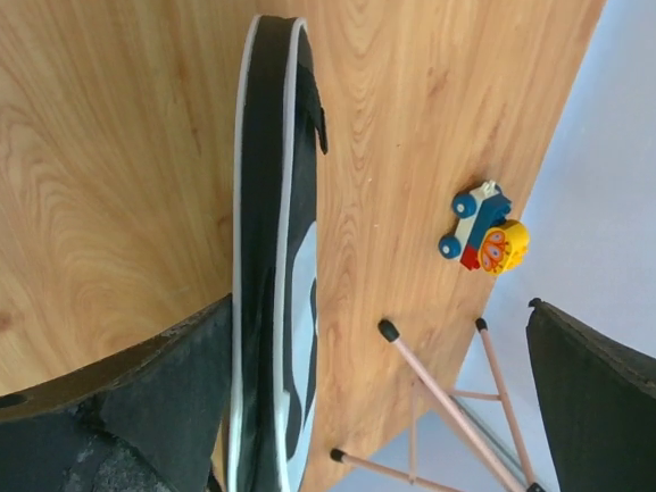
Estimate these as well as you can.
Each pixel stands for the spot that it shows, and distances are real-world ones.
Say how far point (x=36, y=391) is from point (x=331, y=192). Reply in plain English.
Straight line: 13.2 inches.
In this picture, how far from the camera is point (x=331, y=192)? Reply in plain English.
The depth is 16.3 inches.
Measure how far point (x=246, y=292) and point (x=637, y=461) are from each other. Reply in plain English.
roughly 4.2 inches
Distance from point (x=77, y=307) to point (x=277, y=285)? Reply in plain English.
Around 9.3 inches, point to point.
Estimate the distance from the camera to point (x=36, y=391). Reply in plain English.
The depth is 3.5 inches.
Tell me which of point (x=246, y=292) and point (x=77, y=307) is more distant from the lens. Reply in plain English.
Point (x=77, y=307), I'd say.
